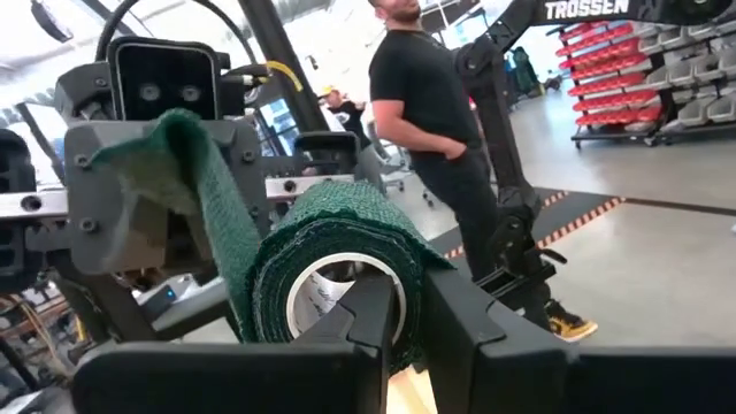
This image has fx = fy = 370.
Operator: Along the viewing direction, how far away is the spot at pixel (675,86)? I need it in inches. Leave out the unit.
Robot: 118.5
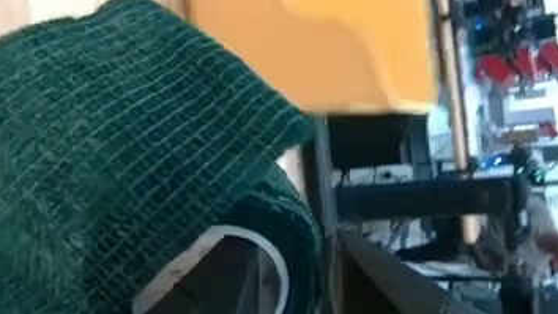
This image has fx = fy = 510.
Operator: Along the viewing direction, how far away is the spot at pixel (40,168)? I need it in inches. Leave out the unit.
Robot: 3.5
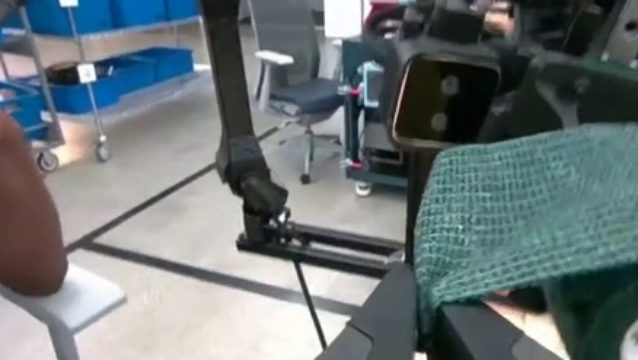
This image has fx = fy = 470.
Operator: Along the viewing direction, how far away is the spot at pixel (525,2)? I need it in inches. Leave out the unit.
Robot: 8.6
